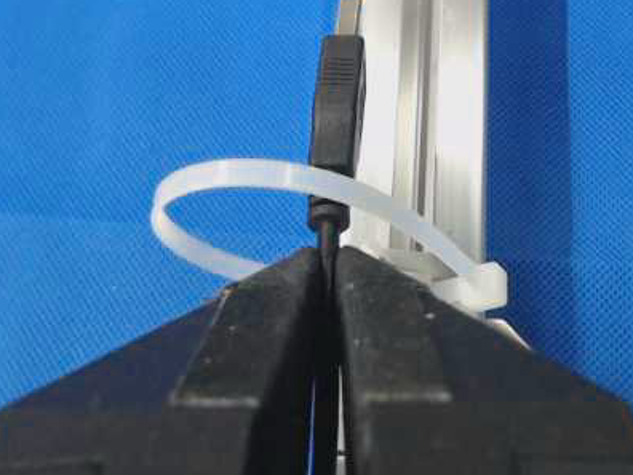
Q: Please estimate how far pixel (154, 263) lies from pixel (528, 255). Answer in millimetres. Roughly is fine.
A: 85 mm
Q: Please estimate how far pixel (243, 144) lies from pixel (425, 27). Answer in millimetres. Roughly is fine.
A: 52 mm
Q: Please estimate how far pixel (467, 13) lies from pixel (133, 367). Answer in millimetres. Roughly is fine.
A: 161 mm
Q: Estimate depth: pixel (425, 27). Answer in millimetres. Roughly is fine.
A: 235 mm
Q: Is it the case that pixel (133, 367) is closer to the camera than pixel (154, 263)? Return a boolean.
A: True
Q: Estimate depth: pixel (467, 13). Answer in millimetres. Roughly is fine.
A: 233 mm
